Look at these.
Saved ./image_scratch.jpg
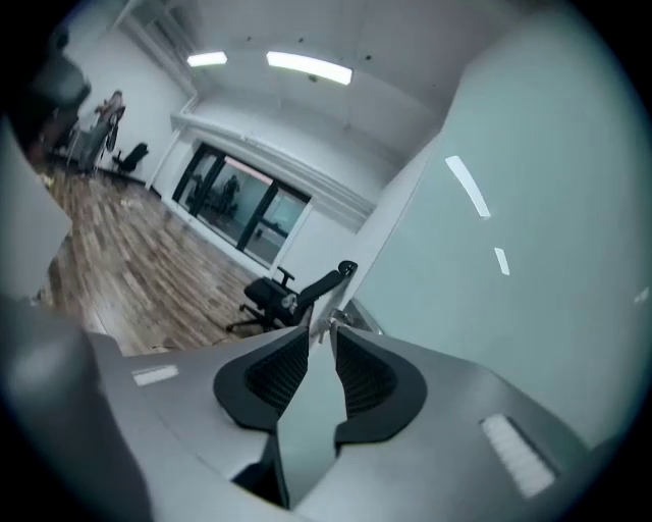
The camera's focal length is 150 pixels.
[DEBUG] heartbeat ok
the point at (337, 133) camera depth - 2.15 m
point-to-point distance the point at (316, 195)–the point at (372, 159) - 1.10 m
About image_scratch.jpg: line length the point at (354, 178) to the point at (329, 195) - 0.48 m
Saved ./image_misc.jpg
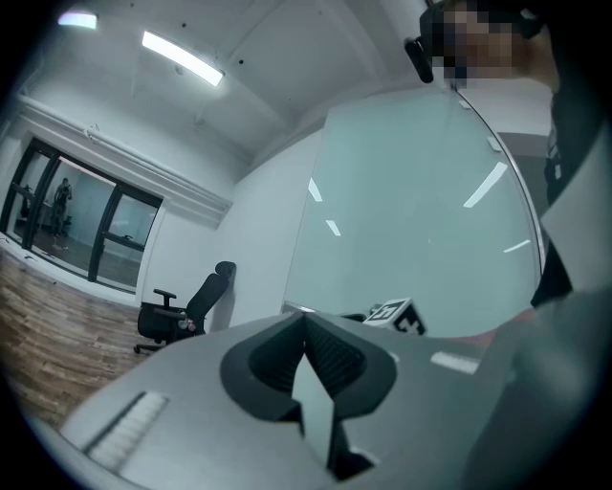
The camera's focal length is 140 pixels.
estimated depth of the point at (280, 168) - 1.33 m
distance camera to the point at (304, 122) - 1.53 m
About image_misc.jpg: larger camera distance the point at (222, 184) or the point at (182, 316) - the point at (222, 184)
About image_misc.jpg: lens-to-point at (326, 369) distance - 0.07 m
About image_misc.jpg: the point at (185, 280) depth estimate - 1.74 m
